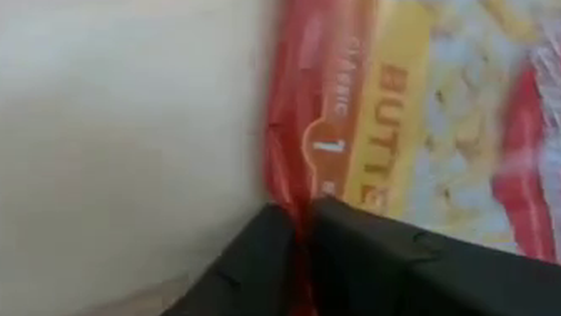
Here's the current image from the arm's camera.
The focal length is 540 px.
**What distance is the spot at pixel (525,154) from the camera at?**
12.3 centimetres

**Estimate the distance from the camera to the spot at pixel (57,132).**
8.1 centimetres

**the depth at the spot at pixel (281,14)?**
9.6 centimetres

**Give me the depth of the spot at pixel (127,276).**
8.8 centimetres

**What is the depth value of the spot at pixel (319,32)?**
9.9 centimetres

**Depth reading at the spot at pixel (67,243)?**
8.3 centimetres

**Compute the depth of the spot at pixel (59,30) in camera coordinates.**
7.9 centimetres

